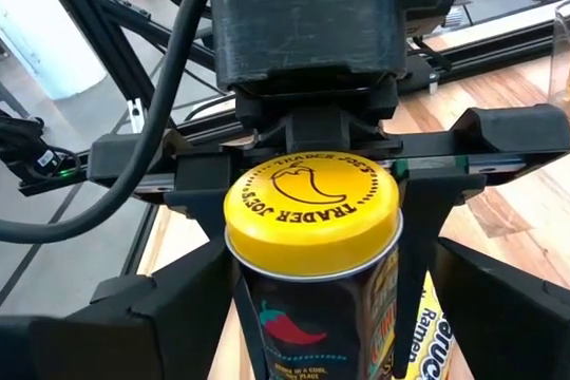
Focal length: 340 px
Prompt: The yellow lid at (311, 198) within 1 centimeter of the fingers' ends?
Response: No

